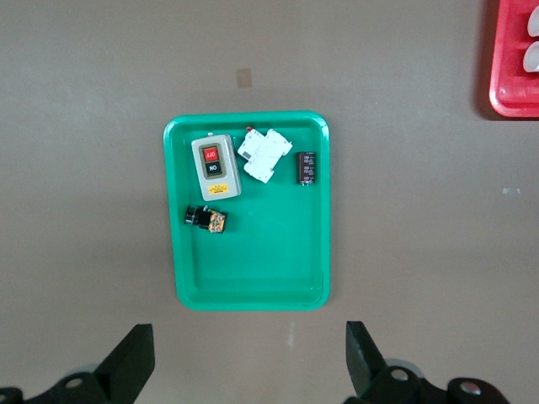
### you're the gripper. is the green tray at (268, 264) less than 30 cm from your fingertips?
No

